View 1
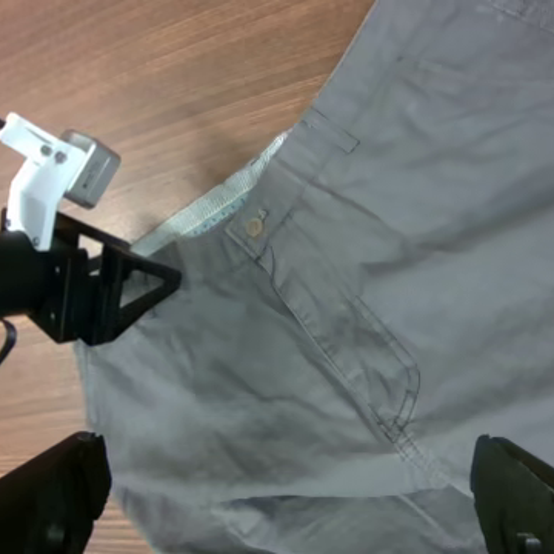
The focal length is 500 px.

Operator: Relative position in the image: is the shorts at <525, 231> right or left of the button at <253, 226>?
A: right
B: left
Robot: A
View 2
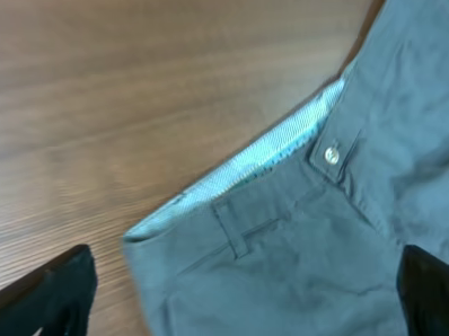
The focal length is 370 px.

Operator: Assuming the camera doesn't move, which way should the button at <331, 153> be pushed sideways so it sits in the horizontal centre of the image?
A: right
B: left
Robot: B
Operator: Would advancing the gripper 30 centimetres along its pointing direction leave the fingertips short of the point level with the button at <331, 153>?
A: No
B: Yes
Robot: A
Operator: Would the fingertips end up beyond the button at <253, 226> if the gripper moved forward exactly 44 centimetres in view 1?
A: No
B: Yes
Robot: B
